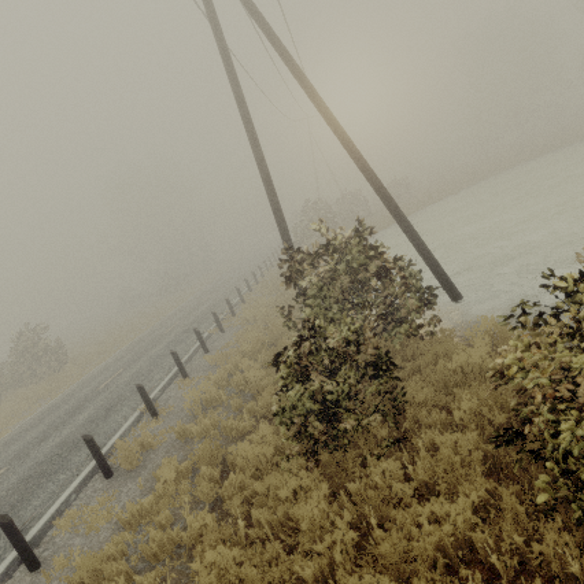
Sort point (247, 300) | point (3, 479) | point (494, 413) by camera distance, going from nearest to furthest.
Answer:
point (494, 413) < point (3, 479) < point (247, 300)

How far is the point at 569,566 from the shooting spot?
3.43 meters

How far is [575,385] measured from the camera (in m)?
4.29

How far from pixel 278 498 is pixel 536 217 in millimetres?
16822

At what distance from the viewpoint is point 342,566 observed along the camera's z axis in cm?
432

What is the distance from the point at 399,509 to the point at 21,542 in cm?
577

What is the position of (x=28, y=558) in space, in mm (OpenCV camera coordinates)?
(-4146, 4186, 6108)

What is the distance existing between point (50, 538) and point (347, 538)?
5775mm

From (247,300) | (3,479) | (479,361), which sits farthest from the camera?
(247,300)

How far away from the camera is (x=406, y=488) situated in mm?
4998

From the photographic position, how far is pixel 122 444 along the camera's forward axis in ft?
27.8

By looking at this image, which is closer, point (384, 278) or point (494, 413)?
point (494, 413)

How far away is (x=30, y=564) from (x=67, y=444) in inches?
204

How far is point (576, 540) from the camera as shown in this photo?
3638 mm

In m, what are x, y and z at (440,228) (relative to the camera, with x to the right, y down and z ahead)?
(7.76, -3.20, 24.69)

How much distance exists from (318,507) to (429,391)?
9.17 ft

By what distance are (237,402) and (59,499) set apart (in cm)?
415

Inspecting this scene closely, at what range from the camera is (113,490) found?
770cm

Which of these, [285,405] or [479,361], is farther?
[479,361]

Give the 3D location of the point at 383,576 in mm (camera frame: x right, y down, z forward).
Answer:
(819, 2579, 3786)

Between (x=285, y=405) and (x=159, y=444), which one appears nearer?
(x=285, y=405)
